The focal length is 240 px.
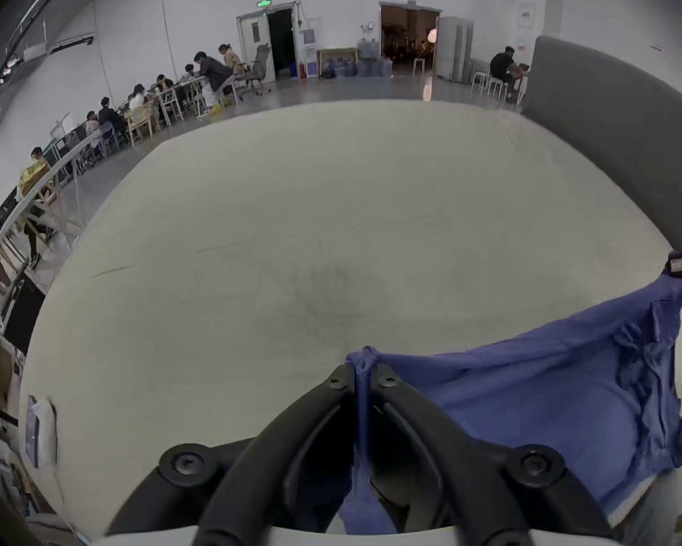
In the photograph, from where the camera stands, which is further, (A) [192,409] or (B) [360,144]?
(B) [360,144]

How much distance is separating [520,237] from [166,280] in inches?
24.37

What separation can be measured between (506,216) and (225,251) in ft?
1.67

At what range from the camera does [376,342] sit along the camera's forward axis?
0.872 feet

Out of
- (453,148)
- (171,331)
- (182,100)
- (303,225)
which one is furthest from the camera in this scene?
(182,100)

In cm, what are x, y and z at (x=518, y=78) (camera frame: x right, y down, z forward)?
(349.3, -386.7, 280.8)

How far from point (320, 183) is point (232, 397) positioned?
40.9cm

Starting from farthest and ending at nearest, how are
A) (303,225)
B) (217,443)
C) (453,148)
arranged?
(453,148) → (303,225) → (217,443)

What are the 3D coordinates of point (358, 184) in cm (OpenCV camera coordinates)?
(3.3, -17.8, 46.0)

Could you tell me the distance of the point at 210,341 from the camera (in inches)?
10.89

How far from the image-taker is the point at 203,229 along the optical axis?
1.355 feet

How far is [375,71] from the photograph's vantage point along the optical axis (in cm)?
421.6

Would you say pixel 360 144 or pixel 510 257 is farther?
pixel 360 144

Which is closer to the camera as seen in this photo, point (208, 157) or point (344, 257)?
point (344, 257)

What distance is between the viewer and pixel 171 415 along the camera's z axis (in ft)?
0.71

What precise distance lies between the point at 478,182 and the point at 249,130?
0.80 metres

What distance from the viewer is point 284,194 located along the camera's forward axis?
45.4 cm

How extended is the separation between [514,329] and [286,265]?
32.6 centimetres

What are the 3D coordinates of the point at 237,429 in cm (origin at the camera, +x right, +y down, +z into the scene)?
(-11.5, 17.0, 21.3)

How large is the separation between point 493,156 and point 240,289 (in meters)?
0.69

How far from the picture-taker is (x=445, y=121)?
0.71 metres

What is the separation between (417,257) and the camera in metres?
0.34

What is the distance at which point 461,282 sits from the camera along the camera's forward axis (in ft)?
0.99
